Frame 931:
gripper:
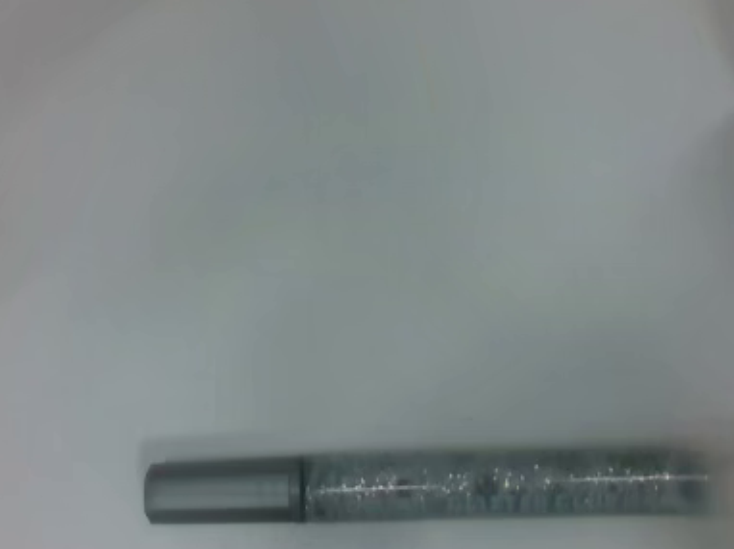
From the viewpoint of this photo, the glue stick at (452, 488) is 23.3 cm away.
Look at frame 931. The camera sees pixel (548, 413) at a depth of 24.4 cm.
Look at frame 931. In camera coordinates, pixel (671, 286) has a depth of 24.6 cm.
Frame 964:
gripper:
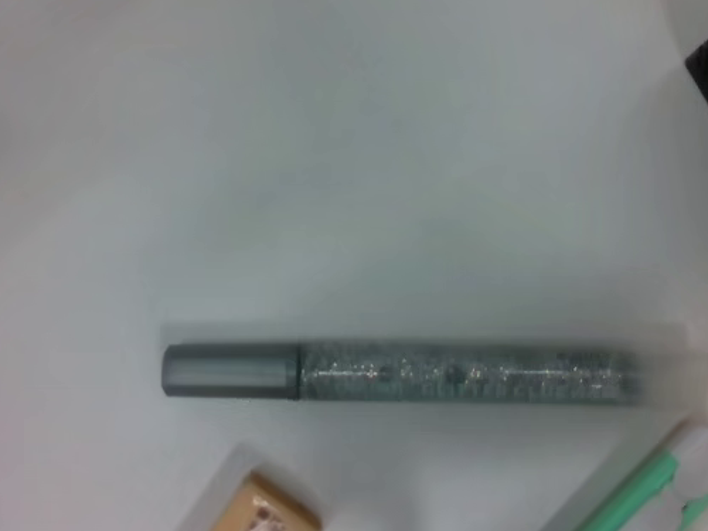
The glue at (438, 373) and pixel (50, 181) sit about 10.9 cm from each other.
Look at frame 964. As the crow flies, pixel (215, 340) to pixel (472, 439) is 6.8 cm.
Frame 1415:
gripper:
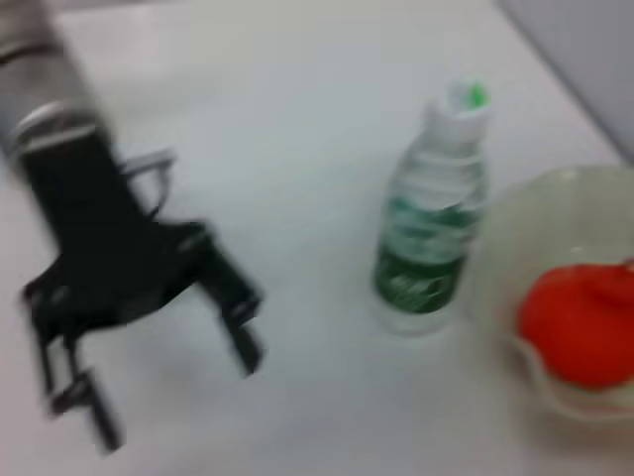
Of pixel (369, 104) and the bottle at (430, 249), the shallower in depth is the bottle at (430, 249).
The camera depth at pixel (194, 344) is 41.4 cm.
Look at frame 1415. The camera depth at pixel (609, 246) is 46.2 cm.
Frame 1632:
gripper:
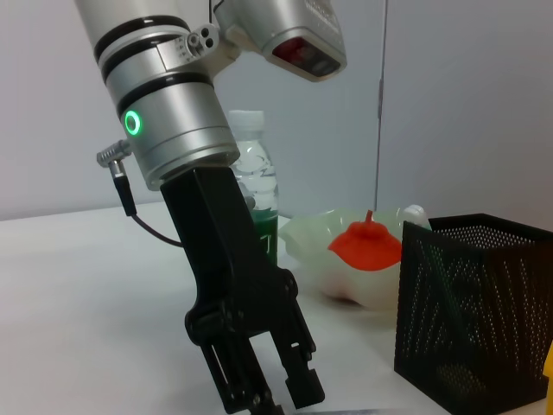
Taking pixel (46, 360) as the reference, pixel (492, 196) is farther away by 16.8 cm.
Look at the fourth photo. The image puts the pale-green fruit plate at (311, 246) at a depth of 57.5 cm.
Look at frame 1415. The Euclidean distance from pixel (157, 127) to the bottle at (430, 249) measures 32.1 cm.
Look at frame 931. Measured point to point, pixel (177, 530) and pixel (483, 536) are 6.4 cm apart.
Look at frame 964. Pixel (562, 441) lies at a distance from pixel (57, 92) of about 15.5 cm.
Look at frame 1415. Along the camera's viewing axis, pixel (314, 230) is 48.3 cm out.
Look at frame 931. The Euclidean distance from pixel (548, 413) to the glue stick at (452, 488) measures 2.7 cm.
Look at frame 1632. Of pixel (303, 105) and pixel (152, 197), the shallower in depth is pixel (303, 105).
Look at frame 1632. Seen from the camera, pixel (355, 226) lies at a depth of 50.7 cm.
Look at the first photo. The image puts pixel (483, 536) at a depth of 24.1 cm.
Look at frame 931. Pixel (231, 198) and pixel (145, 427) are 5.3 cm apart.
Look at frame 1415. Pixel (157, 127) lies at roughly 56.1 cm from the camera.
